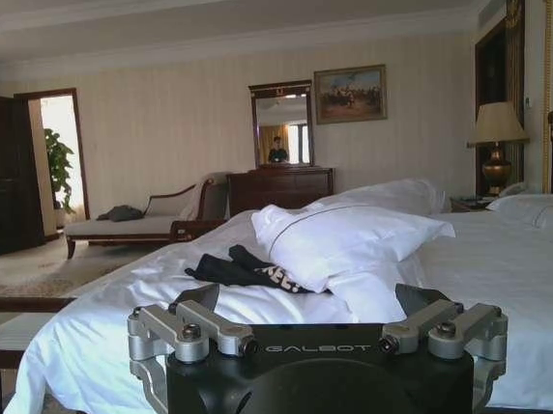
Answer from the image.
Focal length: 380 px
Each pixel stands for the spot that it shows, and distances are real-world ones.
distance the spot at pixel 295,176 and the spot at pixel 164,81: 1.99 m
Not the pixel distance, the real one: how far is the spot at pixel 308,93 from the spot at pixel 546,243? 3.11 m
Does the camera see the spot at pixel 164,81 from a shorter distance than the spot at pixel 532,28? no
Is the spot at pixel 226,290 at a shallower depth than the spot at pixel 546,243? yes
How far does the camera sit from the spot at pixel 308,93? 4.14 m
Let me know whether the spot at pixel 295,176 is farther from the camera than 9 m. no
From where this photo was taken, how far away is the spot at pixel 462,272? 1.16 m
